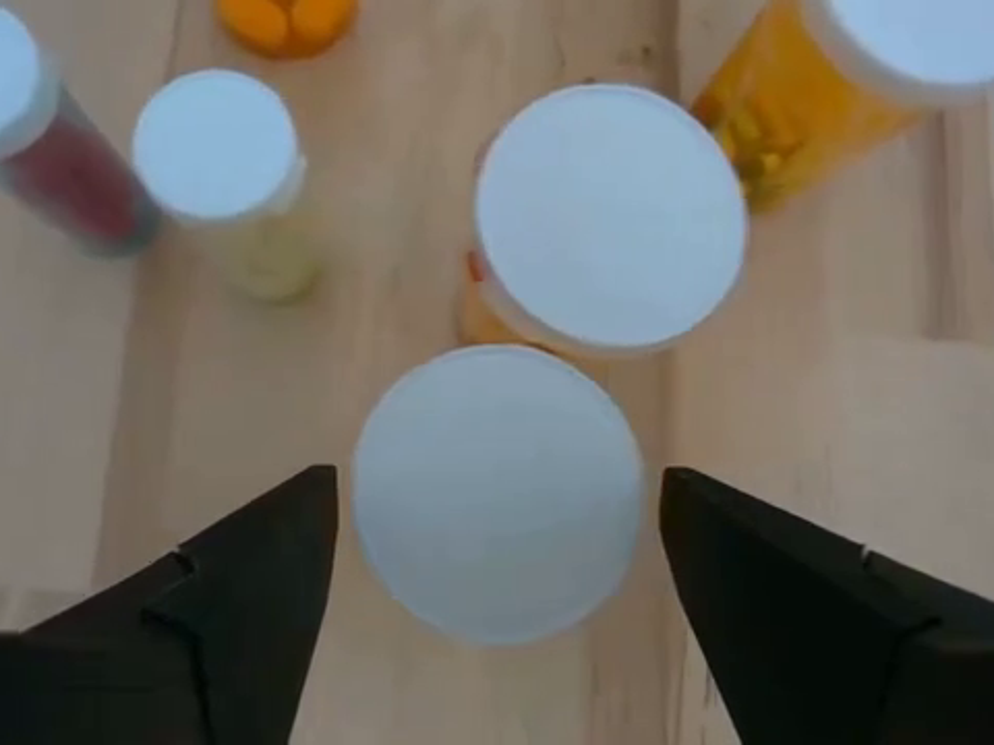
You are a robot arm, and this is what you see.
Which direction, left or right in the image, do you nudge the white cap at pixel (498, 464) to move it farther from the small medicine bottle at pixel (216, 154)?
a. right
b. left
a. right
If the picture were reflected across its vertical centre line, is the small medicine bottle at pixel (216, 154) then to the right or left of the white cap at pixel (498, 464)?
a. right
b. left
a. right
